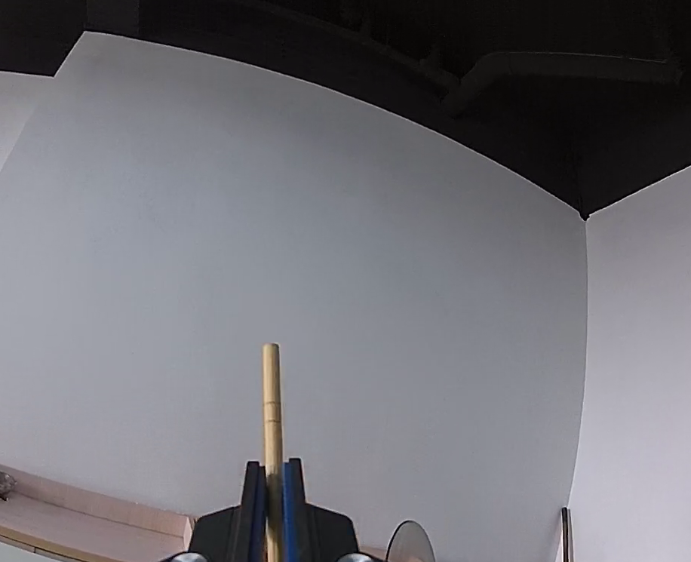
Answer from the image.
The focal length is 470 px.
<question>Depth estimate for pixel (x=488, y=460), please. (Unit: feet) No need to be exact.</question>
<answer>around 5 ft</answer>
<question>How far back from the lens is pixel (x=305, y=268)? (Unit: feet) No need to be exact.</question>
<answer>around 5 ft</answer>
<question>What's the as-the-crow-flies distance from pixel (x=552, y=22) to pixel (x=305, y=268)? (Unit: feet) No need to be exact.</question>
<answer>around 5 ft</answer>
